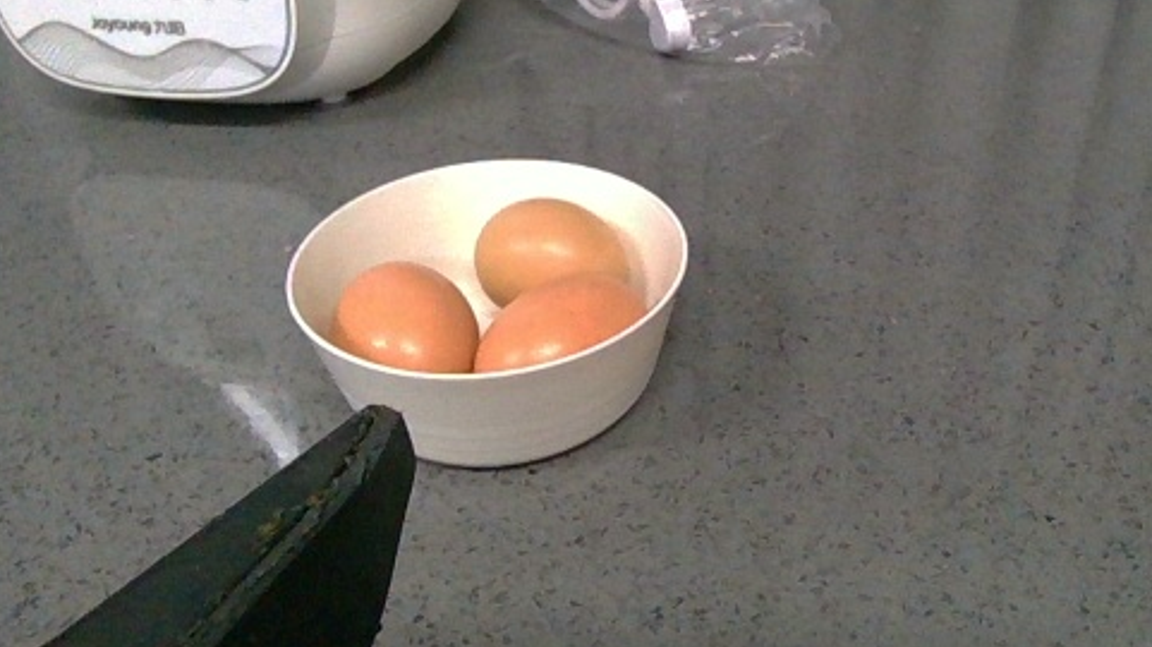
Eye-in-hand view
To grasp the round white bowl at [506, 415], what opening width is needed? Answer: 10.6 cm.
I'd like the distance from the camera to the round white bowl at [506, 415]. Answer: 25.4 cm.
